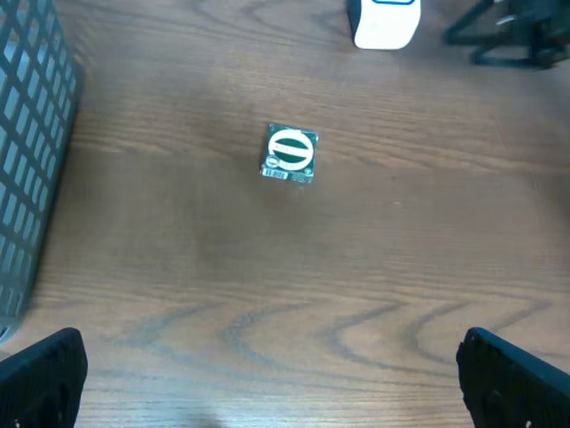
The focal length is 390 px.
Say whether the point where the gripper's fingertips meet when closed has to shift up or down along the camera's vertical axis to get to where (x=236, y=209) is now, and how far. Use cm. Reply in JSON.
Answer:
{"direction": "up", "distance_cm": 3.9}

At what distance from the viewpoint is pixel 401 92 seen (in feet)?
1.89

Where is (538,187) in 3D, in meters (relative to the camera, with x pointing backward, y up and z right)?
(-0.559, 0.038, 0.359)

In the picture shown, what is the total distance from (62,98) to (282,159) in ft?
0.83

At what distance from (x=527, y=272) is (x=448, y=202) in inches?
5.25

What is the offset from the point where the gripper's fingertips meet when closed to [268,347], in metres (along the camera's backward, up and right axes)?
(-0.329, -0.113, -0.013)

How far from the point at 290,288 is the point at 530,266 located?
0.32 meters

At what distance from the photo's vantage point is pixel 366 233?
489mm

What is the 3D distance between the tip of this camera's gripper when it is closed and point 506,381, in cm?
5.2

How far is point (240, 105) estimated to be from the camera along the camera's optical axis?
52.1cm

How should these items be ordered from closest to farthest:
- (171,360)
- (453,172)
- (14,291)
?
1. (14,291)
2. (171,360)
3. (453,172)

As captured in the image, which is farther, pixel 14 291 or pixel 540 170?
pixel 540 170

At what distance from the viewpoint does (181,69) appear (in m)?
0.53

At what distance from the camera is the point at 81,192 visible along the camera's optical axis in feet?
1.46

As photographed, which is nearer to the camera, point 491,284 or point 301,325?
point 301,325

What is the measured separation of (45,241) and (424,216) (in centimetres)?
46.0

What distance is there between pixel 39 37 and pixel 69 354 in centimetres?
35.2

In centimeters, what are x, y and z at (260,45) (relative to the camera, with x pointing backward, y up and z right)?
(-56.1, 24.5, -3.6)

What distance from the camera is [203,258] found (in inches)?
17.48

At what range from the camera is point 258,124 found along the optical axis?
51.6 cm

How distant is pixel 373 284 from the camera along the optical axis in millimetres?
469

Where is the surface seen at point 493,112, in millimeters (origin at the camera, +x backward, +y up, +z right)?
(-592, 153, 314)

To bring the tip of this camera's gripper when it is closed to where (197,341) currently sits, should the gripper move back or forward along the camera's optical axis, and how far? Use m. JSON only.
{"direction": "forward", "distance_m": 0.318}

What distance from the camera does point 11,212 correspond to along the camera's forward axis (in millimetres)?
313

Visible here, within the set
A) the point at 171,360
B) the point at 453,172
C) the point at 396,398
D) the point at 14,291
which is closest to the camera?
the point at 14,291

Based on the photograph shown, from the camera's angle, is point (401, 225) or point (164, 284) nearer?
point (164, 284)

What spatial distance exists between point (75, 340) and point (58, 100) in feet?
1.26
